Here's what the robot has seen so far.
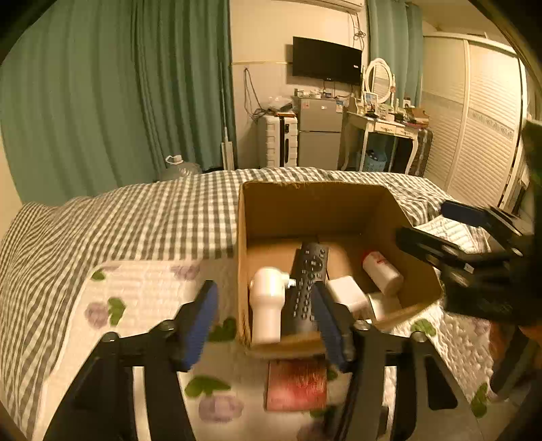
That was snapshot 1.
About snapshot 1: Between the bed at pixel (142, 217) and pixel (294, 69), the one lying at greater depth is pixel (294, 69).
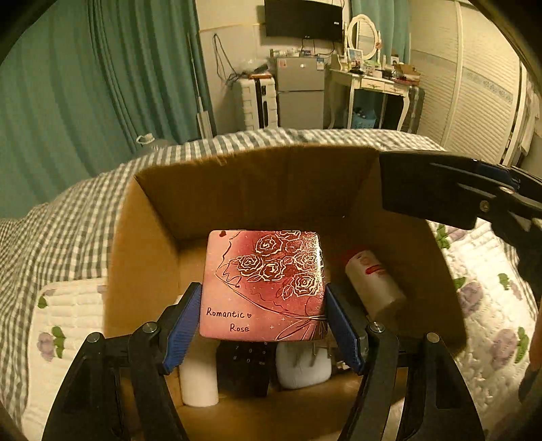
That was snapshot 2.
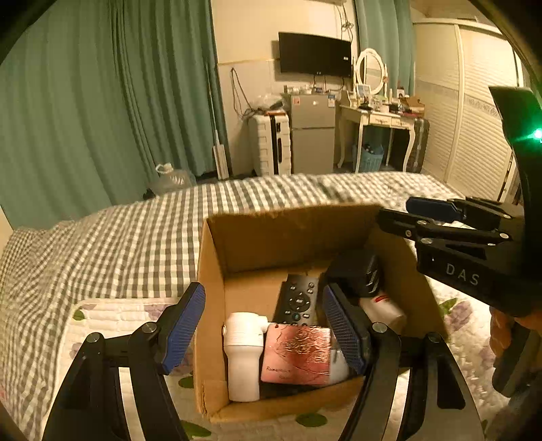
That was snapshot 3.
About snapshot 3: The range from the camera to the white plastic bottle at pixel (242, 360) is seven inches.
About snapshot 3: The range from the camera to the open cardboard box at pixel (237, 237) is nine inches.
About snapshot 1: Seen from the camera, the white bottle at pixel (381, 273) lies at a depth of nine inches.
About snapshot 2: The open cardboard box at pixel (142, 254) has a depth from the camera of six inches.
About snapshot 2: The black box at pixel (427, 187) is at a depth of three inches.
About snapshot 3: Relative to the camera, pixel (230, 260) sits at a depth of ten inches.
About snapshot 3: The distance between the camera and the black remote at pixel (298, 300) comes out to ten inches.
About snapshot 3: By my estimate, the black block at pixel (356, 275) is eight inches from the camera.
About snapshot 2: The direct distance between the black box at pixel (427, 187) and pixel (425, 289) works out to four inches.
